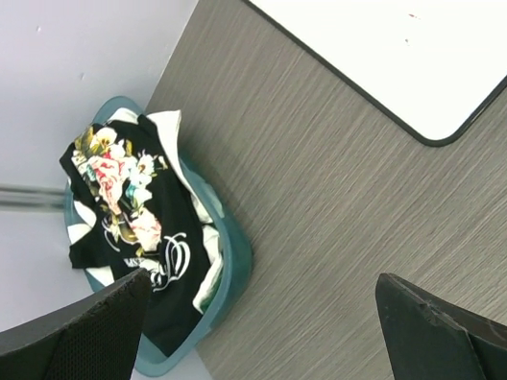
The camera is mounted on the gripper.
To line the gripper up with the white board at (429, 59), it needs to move 0.145 meters right.
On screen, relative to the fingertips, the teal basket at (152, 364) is lower.
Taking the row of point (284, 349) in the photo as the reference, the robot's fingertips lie above it.
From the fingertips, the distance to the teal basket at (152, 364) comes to 0.376 meters.
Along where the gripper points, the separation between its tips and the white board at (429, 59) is 0.254 meters.
